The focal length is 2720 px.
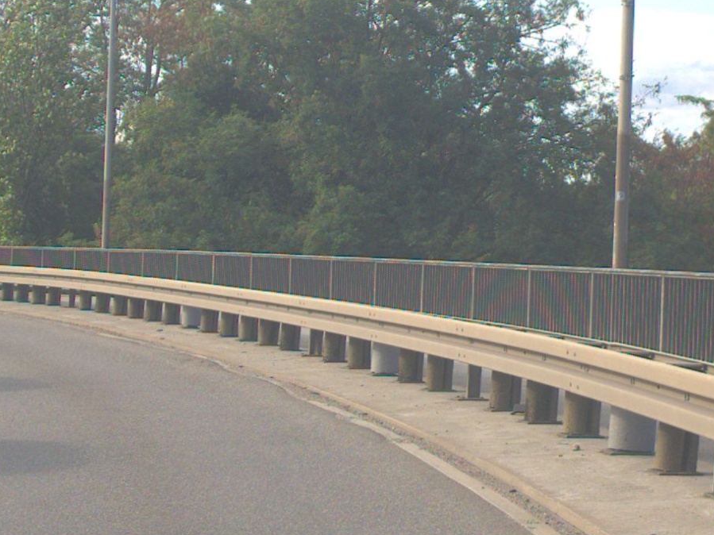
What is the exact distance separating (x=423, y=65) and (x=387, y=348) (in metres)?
30.8

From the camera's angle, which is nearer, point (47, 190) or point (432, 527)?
point (432, 527)

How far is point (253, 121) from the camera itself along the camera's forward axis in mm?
59124

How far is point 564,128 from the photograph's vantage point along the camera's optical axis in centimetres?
5757

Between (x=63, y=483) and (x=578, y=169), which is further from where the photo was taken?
(x=578, y=169)

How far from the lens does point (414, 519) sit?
13.9 meters

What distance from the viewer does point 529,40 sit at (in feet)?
192

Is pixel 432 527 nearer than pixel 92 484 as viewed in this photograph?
Yes

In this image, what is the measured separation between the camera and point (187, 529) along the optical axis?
13397 millimetres

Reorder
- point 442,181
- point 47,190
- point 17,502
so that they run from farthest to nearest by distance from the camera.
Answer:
point 47,190
point 442,181
point 17,502

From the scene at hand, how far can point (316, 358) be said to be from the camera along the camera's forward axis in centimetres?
2870

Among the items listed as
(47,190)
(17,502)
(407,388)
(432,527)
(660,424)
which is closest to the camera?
(432,527)

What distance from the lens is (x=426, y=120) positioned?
186 ft

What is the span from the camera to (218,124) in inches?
2303

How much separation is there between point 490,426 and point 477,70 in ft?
146

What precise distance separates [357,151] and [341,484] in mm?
41301

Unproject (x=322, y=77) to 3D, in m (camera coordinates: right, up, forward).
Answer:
(-0.72, 3.93, 56.62)

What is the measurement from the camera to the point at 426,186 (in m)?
57.6

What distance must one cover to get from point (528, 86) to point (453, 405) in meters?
37.0

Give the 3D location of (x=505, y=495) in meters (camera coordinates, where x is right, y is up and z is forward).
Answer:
(0.81, -1.23, 14.80)

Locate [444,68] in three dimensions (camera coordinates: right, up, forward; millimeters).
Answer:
(1831, 4122, 56827)

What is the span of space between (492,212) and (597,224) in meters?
3.03

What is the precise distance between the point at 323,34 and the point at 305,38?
707mm
